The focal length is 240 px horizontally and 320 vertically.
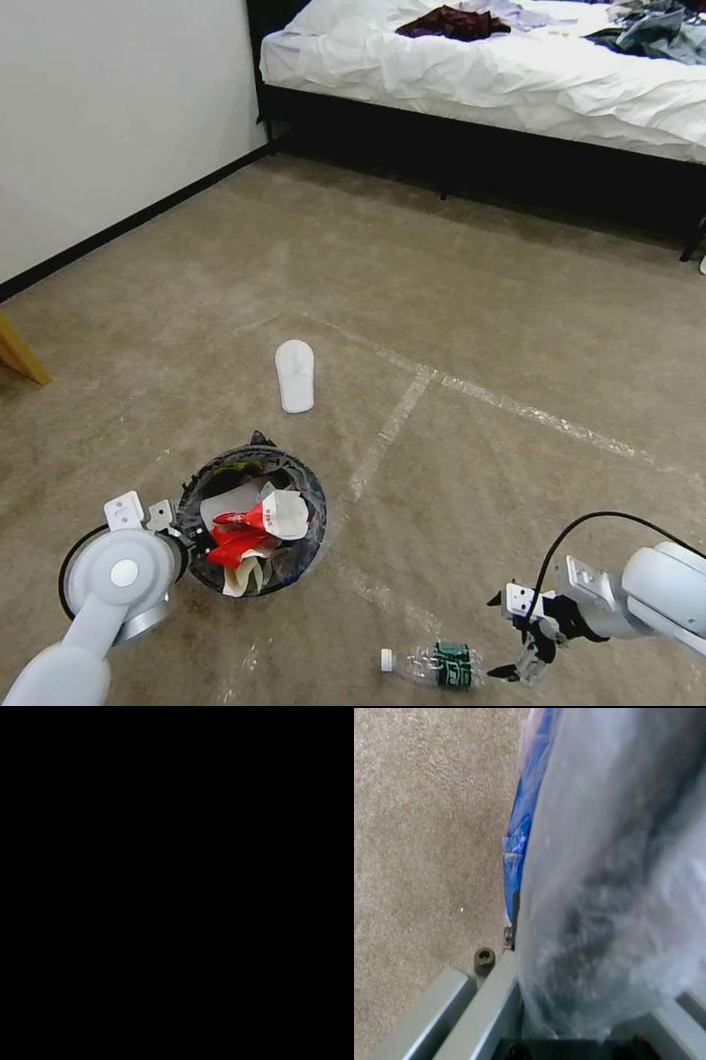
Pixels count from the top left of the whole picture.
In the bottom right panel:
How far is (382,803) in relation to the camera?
26.9 centimetres

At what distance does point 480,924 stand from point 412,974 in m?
0.091

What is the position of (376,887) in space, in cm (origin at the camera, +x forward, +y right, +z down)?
(26.8, -17.9, 0.3)

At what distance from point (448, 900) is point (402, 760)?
5.29 inches

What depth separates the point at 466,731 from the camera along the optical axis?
288mm

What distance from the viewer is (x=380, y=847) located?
0.269 m

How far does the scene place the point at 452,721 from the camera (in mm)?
285

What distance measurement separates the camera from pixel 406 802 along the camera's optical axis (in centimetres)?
27.5

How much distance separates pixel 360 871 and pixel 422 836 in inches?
2.97

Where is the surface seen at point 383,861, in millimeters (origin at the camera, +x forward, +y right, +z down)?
(270, -170, -20)

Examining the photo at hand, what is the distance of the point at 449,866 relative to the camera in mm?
285

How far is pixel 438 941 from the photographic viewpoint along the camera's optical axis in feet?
0.926

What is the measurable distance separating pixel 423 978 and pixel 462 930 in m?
0.062

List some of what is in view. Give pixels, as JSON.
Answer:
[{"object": "hex screw", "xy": [485, 956]}]

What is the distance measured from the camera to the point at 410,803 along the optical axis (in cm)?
27.5
